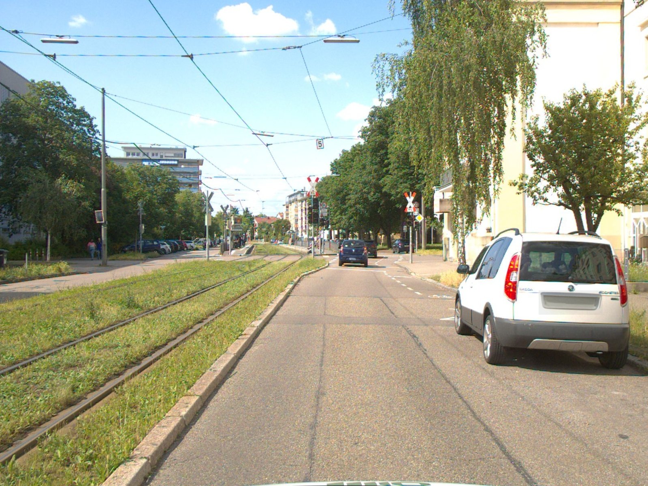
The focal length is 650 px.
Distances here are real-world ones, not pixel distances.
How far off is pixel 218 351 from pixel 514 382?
3.73 meters

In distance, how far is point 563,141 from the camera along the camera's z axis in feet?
81.7

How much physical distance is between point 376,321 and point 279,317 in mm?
1962

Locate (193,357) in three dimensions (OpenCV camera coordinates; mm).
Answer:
(-1643, 1377, 8329)

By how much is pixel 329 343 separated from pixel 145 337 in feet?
9.01

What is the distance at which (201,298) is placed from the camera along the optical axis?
16.6 m

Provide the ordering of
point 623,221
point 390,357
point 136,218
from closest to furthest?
point 390,357 < point 623,221 < point 136,218

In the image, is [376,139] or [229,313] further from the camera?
[376,139]

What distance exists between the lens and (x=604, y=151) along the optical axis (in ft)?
74.3

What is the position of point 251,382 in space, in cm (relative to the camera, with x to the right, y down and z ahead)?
(-77, 141, 697)

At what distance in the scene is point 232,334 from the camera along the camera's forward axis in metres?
9.91

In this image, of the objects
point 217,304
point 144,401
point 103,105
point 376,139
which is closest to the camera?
point 144,401

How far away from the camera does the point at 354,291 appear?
19.3 meters

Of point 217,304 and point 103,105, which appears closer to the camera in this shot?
point 217,304

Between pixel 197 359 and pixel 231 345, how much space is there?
2.84ft

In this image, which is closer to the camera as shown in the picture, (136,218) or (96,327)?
(96,327)

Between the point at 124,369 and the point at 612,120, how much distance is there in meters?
21.5

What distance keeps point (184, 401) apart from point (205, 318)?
6825 mm

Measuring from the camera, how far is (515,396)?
6.51m

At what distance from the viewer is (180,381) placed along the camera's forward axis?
690 cm

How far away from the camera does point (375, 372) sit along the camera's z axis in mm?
7570

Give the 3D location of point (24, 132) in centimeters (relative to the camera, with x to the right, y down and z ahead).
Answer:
(-2295, -805, 5079)

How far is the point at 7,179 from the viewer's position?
51.1 m
